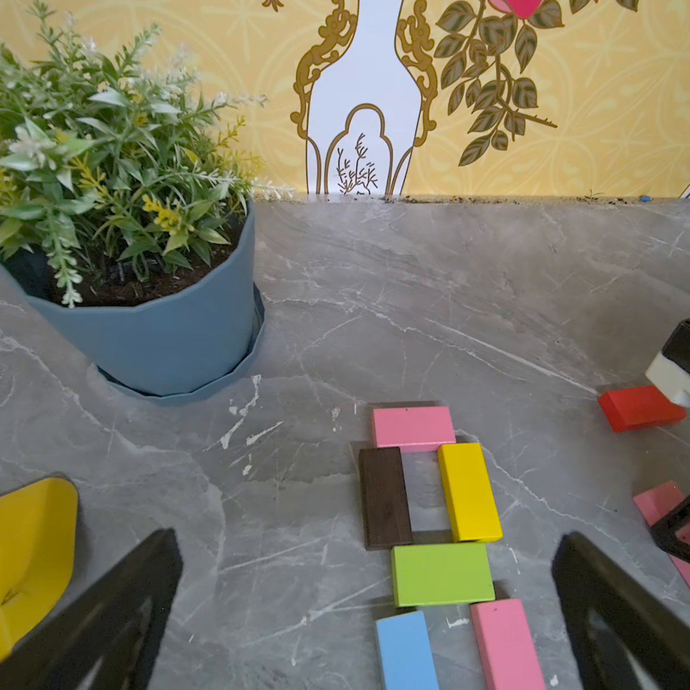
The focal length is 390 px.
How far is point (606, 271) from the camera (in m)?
0.436
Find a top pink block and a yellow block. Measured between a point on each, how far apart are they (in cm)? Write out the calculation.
Top pink block: pixel (416, 429), depth ~ 28.7 cm
Yellow block: pixel (469, 497), depth ~ 26.3 cm
Offset in the image plane ~ 5.0 cm
Depth offset = 28.7 - 26.3 = 2.4 cm
Total distance = sqrt(offset in the image plane**2 + depth offset**2) = sqrt(5.0**2 + 2.4**2) = 5.5 cm
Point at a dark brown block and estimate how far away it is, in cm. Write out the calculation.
Pixel: (388, 533)
Edge pixels: (361, 500), (406, 495)
Size in pixels = sqrt((406 - 361)**2 + (500 - 495)**2) = 45 px
Physical size ~ 3.0 cm
Distance = focal length * physical size / size in pixels = 390 * 3.0 / 45 = 26.0 cm
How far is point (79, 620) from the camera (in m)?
0.066
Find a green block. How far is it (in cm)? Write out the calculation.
Pixel: (443, 573)
Edge pixels: (393, 577), (490, 571)
Size in pixels = sqrt((490 - 393)**2 + (577 - 571)**2) = 97 px
Physical size ~ 6.0 cm
Distance = focal length * physical size / size in pixels = 390 * 6.0 / 97 = 24.1 cm
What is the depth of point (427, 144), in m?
0.460
